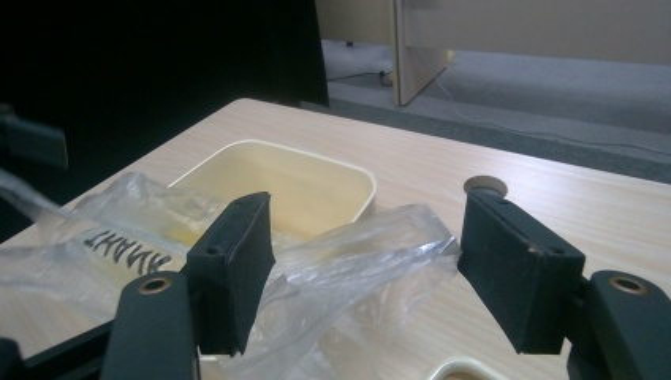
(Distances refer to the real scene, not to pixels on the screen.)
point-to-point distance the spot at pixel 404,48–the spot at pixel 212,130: 134.1 cm.
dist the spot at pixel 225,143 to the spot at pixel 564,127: 153.1 cm.
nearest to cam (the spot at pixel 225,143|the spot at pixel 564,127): The spot at pixel 225,143.
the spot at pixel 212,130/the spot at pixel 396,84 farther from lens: The spot at pixel 396,84.
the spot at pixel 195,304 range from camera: 6.7 cm.
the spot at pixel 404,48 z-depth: 170.7 cm.
